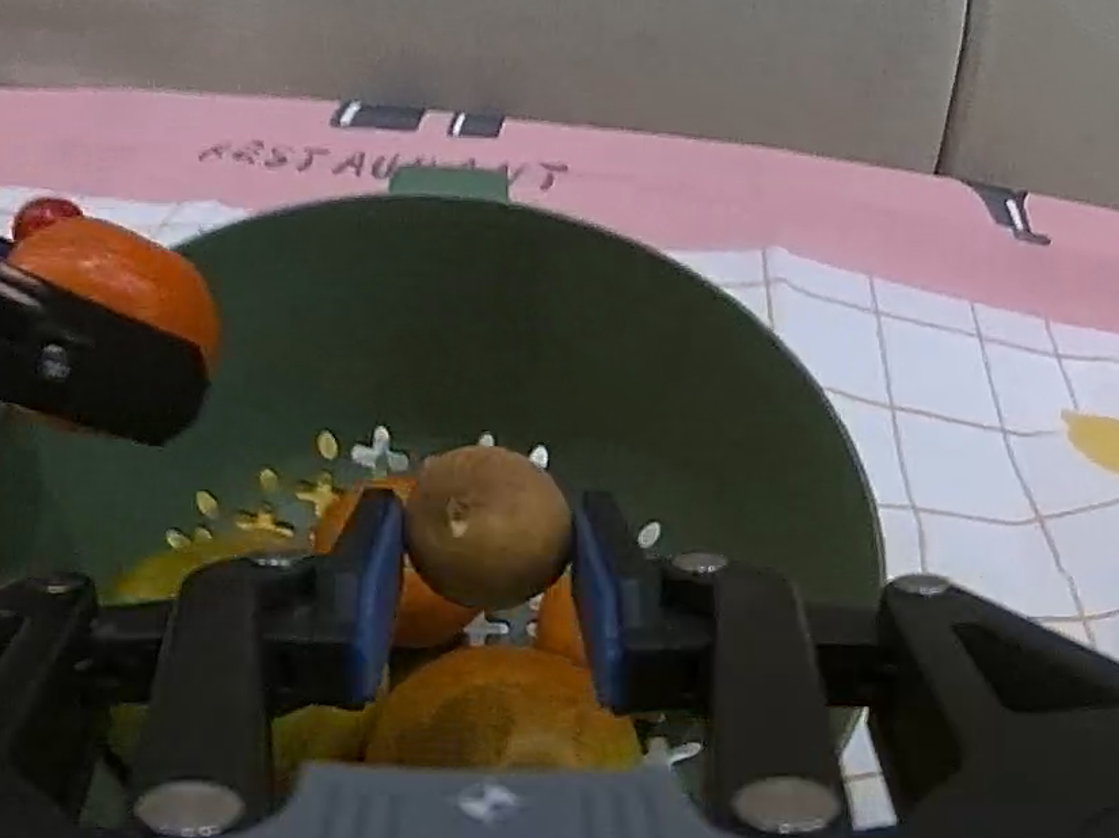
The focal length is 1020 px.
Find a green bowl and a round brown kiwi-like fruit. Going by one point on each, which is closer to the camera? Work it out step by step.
Green bowl: pixel (434, 319), depth ≈ 28.8 cm
Round brown kiwi-like fruit: pixel (487, 514), depth ≈ 13.1 cm
Depths: 13.1 < 28.8
Closer: round brown kiwi-like fruit
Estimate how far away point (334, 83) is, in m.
0.515
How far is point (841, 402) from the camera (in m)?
0.339
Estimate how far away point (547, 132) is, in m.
0.482
